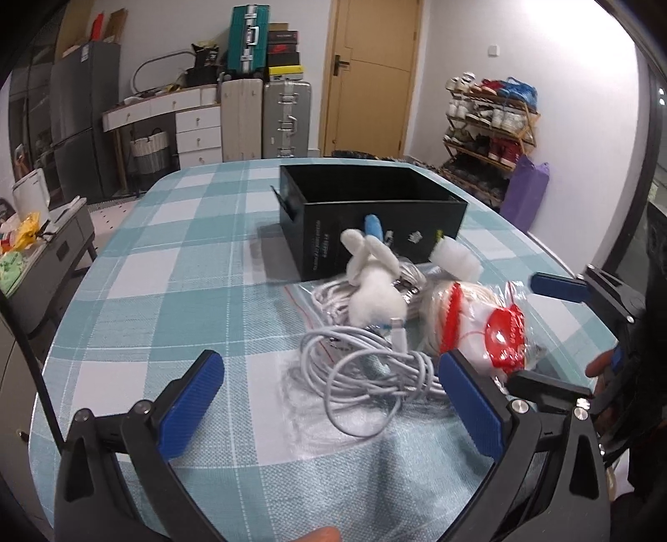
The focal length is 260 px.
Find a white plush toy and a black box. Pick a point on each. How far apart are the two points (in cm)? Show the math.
White plush toy: at (374, 268), depth ≈ 19.4 cm
Black box: at (316, 215), depth ≈ 18.4 cm
Offset across the image ≈ 5.8 cm
Depth offset = 19.4 − 18.4 = 1.0 cm
Distance = √(offset across the image² + depth offset²) = √(5.8² + 1.0²) = 5.9 cm
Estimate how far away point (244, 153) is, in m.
1.572
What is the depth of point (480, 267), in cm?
17.7
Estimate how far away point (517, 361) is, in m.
0.124
